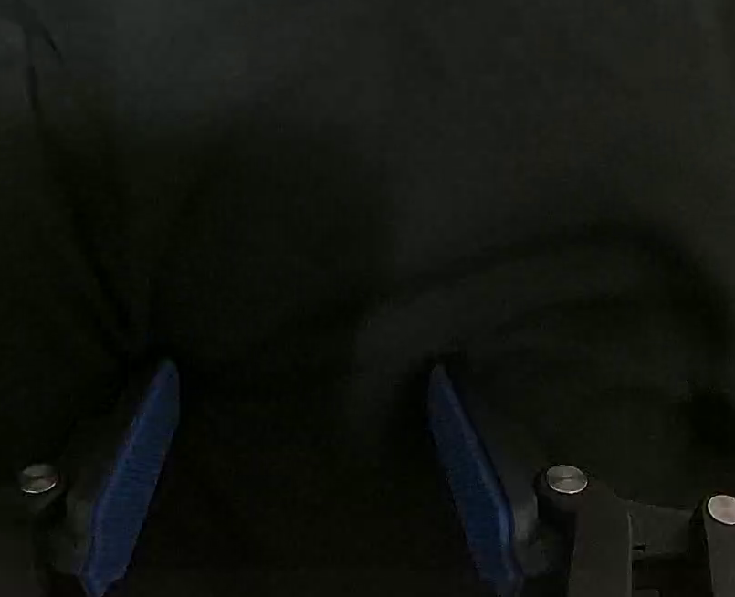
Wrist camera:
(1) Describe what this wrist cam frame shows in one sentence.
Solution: Two blue-padded gripper fingers are open in front of dark, softly creased material that fills the view, with nothing held between them.
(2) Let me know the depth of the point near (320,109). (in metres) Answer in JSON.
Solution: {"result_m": 0.122}
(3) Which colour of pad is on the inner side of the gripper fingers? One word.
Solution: Blue
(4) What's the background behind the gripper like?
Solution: It's a very dark, nearly black surface with soft folds, like cloth.
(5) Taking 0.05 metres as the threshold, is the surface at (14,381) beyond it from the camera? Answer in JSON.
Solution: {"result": true}
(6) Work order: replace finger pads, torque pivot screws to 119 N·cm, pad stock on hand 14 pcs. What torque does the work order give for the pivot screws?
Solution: It calls for 119 N·cm.
